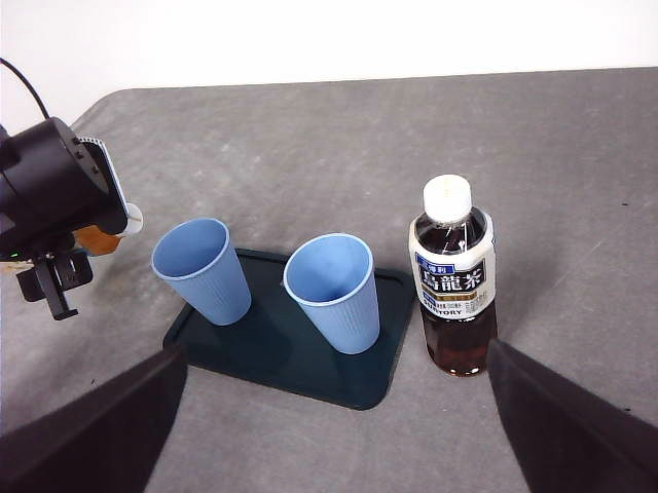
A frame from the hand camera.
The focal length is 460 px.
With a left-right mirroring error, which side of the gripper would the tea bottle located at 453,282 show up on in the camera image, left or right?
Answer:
Left
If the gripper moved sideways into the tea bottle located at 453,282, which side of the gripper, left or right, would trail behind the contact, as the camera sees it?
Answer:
Left
